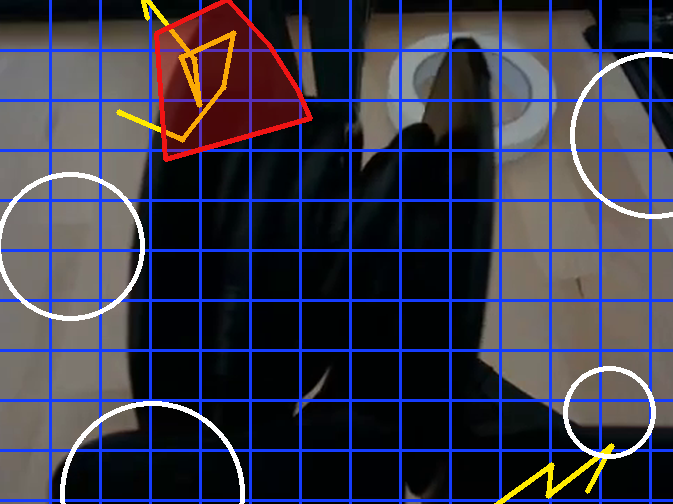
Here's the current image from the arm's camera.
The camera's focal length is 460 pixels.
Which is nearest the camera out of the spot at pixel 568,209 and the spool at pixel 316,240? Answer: spool at pixel 316,240
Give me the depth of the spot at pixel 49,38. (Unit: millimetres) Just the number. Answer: 359
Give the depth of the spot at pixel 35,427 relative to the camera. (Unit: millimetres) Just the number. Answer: 220
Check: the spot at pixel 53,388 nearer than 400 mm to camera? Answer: yep
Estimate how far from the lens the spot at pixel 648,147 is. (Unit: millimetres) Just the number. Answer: 287
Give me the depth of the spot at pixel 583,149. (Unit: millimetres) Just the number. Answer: 288
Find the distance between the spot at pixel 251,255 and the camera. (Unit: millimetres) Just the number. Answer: 77
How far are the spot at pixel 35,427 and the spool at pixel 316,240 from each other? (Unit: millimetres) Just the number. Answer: 214
